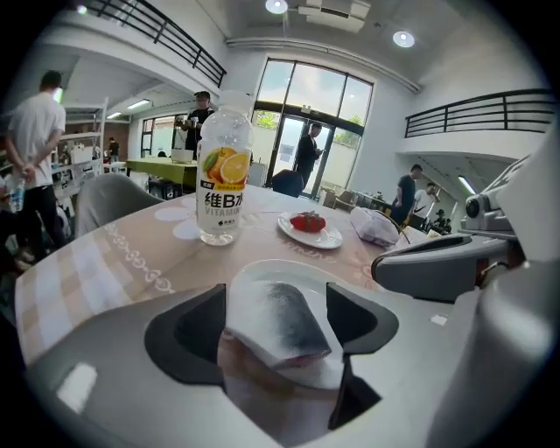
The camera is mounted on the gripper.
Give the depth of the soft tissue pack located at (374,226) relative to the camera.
about 29.8 cm
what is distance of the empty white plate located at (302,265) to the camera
about 16.5 cm
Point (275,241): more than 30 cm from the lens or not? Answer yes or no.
no
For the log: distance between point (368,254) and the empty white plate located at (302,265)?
about 20.0 cm
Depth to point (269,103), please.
about 321.5 cm
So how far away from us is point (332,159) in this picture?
about 368.5 cm
